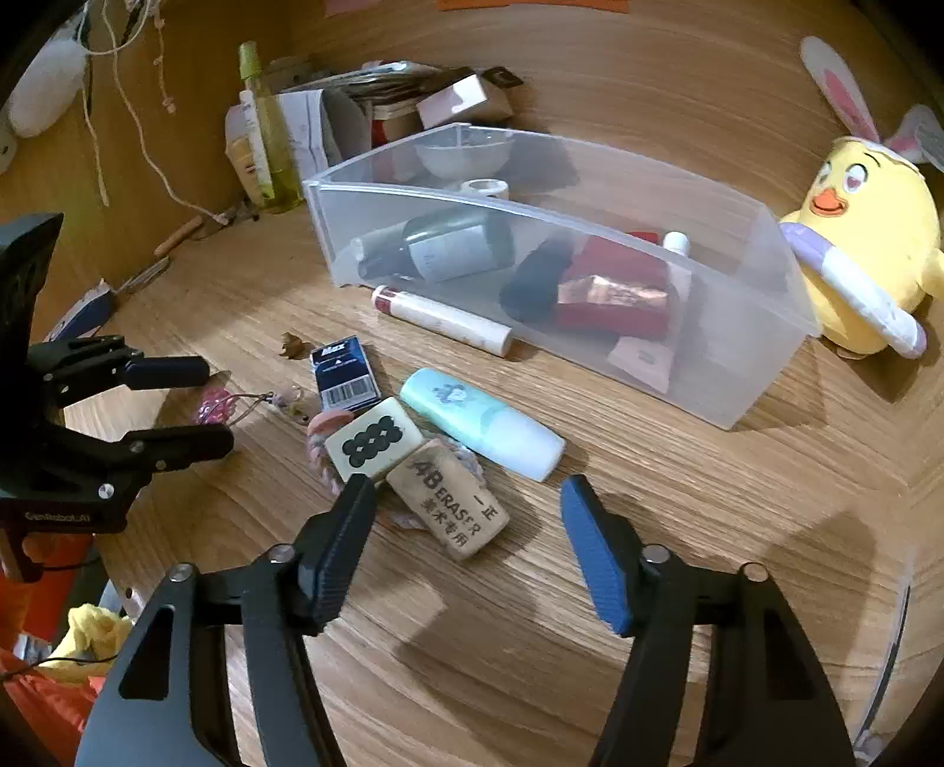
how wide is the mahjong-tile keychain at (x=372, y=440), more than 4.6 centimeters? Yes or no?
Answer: No.
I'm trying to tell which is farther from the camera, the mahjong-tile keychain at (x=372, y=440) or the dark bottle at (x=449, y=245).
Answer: The dark bottle.
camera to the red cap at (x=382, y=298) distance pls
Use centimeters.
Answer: Around 19.5 centimeters.
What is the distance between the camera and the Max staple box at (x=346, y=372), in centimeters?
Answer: Around 16.8 centimeters.
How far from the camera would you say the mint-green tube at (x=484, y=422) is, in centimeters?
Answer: Around 13.9 centimeters.
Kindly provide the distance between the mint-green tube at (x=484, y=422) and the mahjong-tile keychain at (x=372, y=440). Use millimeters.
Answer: Around 43 millimeters.
